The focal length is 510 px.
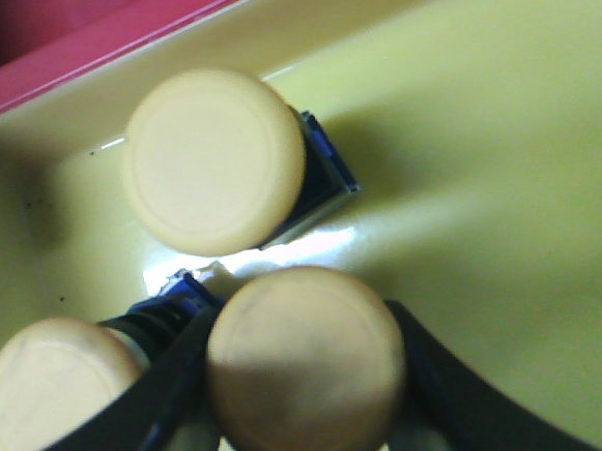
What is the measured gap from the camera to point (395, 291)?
168mm

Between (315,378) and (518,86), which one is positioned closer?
(315,378)

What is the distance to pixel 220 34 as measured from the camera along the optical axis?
0.511 ft

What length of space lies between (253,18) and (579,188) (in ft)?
0.365

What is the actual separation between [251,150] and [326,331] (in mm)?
37

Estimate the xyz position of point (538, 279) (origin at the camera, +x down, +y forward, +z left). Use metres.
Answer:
(0.017, 0.159, -0.072)

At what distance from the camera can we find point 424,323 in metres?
0.166

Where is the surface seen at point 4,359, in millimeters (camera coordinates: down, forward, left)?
(29, 111, 63)

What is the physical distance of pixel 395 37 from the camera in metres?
0.168

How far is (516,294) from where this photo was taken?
0.526 feet

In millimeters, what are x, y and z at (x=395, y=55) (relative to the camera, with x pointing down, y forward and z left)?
(-56, 168, -31)

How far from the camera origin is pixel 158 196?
10.3 centimetres

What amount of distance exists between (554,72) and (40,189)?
7.27 inches

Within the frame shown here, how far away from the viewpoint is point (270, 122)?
0.096 meters

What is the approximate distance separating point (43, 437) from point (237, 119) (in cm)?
7.8

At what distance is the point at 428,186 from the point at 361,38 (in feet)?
0.179

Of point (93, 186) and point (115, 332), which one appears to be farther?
point (93, 186)

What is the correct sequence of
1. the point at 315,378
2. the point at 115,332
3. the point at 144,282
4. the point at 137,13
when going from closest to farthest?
the point at 315,378 < the point at 115,332 < the point at 137,13 < the point at 144,282

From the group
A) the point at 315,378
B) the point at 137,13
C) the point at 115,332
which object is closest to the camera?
the point at 315,378

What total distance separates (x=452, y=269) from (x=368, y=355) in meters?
0.086

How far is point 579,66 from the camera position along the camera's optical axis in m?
0.156

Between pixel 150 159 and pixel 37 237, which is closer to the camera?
pixel 150 159

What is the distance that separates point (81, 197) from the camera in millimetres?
192
